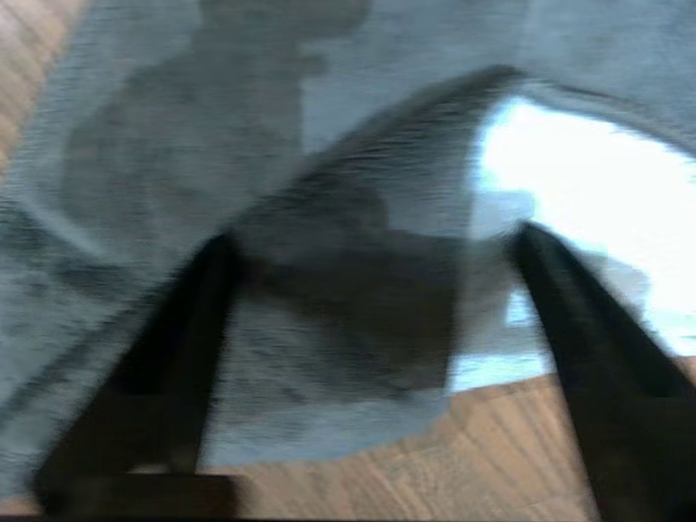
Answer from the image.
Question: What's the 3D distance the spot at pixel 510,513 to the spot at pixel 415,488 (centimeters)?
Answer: 6 centimeters

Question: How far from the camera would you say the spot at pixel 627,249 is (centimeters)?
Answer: 14 centimeters

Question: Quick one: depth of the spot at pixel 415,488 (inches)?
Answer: 9 inches

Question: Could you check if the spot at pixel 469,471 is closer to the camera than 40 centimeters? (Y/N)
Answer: Y

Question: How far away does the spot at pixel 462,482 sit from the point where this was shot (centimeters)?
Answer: 22 centimeters

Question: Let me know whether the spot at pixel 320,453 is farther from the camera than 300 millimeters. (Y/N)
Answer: N

